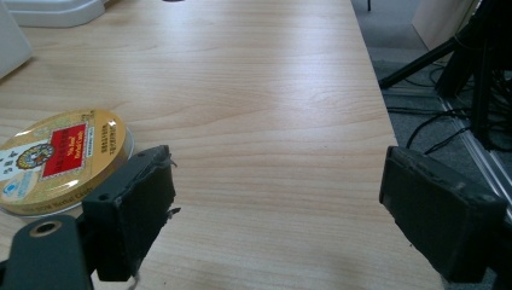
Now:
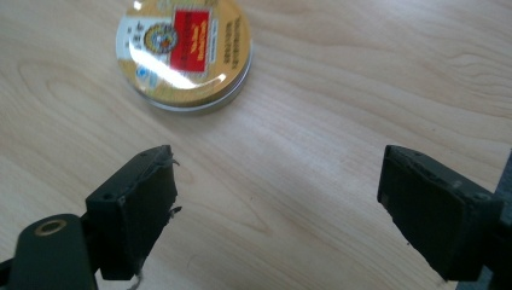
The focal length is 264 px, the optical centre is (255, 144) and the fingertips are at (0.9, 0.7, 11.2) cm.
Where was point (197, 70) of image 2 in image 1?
[73, 167]
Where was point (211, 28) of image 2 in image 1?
[88, 133]
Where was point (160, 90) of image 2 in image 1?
[30, 196]
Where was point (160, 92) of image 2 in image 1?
[29, 198]
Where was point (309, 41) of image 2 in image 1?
[192, 125]
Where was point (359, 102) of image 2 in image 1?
[251, 150]
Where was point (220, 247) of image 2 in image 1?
out of view
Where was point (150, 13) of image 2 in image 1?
[25, 142]
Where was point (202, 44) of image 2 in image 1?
[79, 146]
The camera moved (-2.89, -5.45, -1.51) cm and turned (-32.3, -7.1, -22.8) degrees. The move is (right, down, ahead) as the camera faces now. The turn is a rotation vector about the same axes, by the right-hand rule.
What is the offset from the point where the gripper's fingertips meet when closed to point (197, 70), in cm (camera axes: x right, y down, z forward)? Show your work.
Match in image 1: (73, 167)
Lens distortion: small
Corrected for the turn = (73, 167) rotated by (32.3, 7.1, 22.8) degrees = (125, -64)
Shift in y = -64 − 70 = -134 px
Pixels from centre = -64 − 144 = -208 px
Depth = (focal length × move down − pixels from centre × move ahead) ÷ shift = (264 × (-5.45) − (-208) × (-1.51)) ÷ (-134) = (-1438.8 − 314.08) ÷ (-134) = -1752.88 ÷ (-134) = 13.1 cm
Right of the camera = (x − centre x) × depth ÷ focal length = (197 − 255) × 13.1 ÷ 264 = -2.9 cm
Down from the camera = (y − centre y) × depth ÷ focal length = (70 − 144) × 13.1 ÷ 264 = -3.7 cm
Offset = (right, down, depth) − fingertips = (-2.9, -3.7, 13.1) − (0.9, 0.7, 11.2) = (-3.8, -4.4, 1.9) cm
Would closing now pinch that exact spot? no
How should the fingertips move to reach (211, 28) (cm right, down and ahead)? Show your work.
Match in image 1: (88, 133)
Lens distortion: small
Corrected for the turn = (88, 133) rotated by (32.3, 7.1, 22.8) degrees = (144, -107)
Shift in y = -107 − 28 = -135 px
Pixels from centre = -107 − 144 = -251 px
Depth = (focal length × move down − pixels from centre × move ahead) ÷ shift = (264 × (-5.45) − (-251) × (-1.51)) ÷ (-135) = (-1438.8 − 379.01) ÷ (-135) = -1817.81 ÷ (-135) = 13.5 cm
Right of the camera = (x − centre x) × depth ÷ focal length = (211 − 255) × 13.5 ÷ 264 = -2.2 cm
Down from the camera = (y − centre y) × depth ÷ focal length = (28 − 144) × 13.5 ÷ 264 = -5.9 cm
Offset = (right, down, depth) − fingertips = (-2.2, -5.9, 13.5) − (0.9, 0.7, 11.2) = (-3.1, -6.6, 2.3) cm
Would closing now pinch that exact spot? no
